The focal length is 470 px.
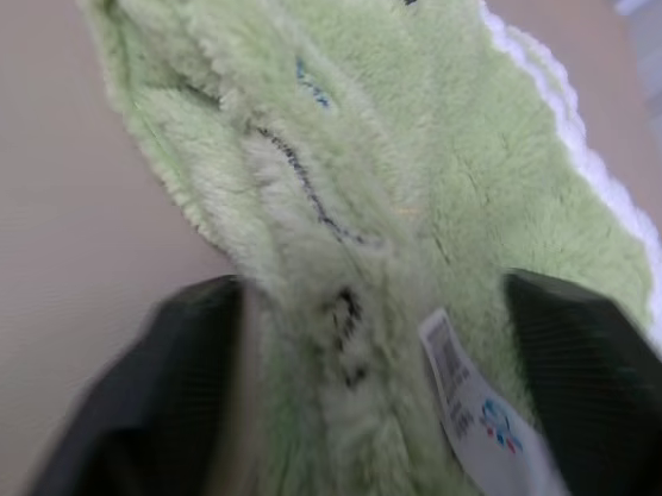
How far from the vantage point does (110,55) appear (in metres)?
0.09

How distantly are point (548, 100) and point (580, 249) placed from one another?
1.73 inches

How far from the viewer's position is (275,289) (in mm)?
82

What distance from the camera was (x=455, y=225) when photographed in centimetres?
11.0

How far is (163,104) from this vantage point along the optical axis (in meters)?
0.09

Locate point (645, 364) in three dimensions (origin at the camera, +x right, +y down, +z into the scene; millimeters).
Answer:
(44, 16, 65)

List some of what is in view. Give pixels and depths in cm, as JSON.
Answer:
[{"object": "towel", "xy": [429, 132], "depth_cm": 11.5}]

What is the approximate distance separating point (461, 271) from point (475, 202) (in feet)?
0.06

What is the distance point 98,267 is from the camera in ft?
0.29

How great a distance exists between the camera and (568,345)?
7.5cm

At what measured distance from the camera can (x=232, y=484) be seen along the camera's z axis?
0.247 ft

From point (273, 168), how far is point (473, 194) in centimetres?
5.4

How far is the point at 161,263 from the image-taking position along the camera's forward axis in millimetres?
93

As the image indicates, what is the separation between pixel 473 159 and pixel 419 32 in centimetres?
3.6

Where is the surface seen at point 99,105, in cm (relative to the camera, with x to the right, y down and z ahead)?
(-5.0, -3.1, 10.1)

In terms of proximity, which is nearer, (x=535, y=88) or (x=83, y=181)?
(x=83, y=181)

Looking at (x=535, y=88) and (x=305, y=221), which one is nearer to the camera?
(x=305, y=221)
